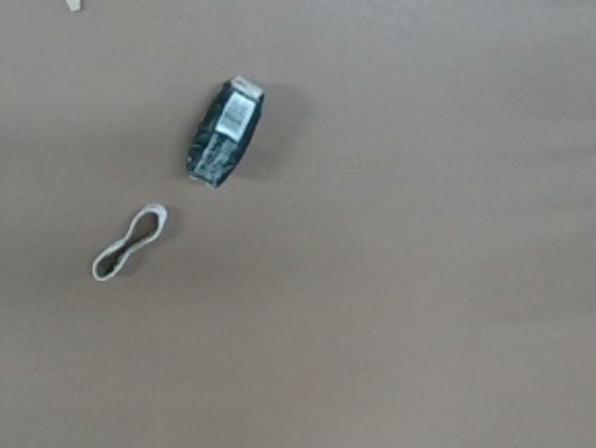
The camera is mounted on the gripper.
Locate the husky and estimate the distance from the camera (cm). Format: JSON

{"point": null, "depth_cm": null}

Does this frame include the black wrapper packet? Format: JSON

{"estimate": true}

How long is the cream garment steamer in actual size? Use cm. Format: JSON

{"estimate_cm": null}

